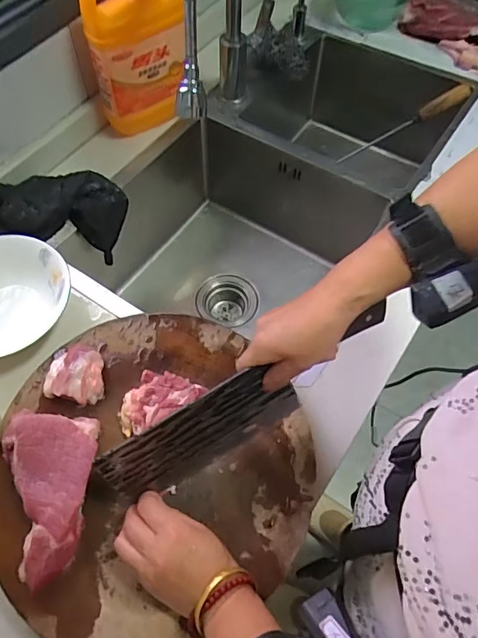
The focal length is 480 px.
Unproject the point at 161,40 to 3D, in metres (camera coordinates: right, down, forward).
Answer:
(-0.118, -0.421, 0.716)

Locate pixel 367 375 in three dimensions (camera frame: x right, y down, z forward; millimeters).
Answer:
(149, 66, 565)

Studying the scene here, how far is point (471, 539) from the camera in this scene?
0.795 feet

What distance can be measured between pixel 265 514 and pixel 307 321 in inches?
7.91

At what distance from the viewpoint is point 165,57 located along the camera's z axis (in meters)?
0.73

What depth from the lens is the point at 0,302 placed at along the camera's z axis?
615mm

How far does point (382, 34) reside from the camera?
970 millimetres

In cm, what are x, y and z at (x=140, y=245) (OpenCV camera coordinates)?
(-22.8, -16.9, 108.8)

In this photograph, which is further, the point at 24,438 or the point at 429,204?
the point at 24,438

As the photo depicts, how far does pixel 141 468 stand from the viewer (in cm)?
43.6

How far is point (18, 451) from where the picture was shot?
45.1cm

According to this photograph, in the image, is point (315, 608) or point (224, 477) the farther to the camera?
point (224, 477)

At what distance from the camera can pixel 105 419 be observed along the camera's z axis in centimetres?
50.9

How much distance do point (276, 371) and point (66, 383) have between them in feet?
0.75

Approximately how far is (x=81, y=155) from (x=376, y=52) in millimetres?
592

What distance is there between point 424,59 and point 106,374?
0.84 m

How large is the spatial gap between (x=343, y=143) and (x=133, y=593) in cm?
101.7

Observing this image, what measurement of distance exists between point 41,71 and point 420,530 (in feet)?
2.28

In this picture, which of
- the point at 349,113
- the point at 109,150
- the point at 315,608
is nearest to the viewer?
the point at 315,608

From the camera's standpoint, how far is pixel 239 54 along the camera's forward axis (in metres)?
0.79

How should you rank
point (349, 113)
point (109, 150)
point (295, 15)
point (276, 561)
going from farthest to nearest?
point (349, 113) → point (295, 15) → point (109, 150) → point (276, 561)

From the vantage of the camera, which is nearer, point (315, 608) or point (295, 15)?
point (315, 608)

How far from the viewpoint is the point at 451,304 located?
0.36 m
